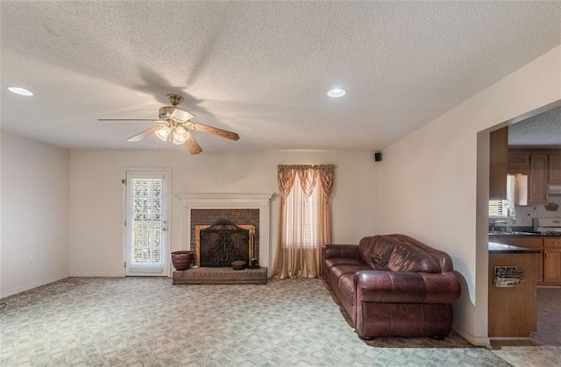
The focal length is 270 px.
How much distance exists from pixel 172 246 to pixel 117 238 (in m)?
1.09

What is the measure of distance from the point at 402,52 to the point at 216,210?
4302mm

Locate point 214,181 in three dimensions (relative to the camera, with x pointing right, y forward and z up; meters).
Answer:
(-1.33, 5.43, 0.04)

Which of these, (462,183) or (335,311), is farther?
(335,311)

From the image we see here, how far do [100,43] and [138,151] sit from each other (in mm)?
4046

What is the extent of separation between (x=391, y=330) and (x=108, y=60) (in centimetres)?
350

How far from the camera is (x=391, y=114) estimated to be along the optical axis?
3.15 m

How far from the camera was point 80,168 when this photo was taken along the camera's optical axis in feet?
17.5

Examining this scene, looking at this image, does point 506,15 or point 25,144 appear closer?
point 506,15

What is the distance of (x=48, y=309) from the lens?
142 inches

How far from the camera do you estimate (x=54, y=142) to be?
15.2ft

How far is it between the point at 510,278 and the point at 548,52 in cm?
220

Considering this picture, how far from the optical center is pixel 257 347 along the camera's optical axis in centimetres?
270

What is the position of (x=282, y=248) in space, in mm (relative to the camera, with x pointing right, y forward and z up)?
(43, 5305, -1272)

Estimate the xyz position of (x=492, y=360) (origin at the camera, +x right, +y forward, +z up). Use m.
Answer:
(1.93, 2.46, -1.61)

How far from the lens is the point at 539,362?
2428 millimetres

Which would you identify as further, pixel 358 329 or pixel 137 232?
pixel 137 232

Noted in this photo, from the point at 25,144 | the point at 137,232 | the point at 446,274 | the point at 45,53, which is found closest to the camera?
the point at 45,53

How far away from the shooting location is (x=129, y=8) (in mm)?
1417

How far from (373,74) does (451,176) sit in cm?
170

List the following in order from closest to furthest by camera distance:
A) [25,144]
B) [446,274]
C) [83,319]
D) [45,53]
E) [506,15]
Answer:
[506,15] < [45,53] < [446,274] < [83,319] < [25,144]

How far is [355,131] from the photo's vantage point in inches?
155

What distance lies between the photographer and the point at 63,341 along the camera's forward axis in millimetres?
2791
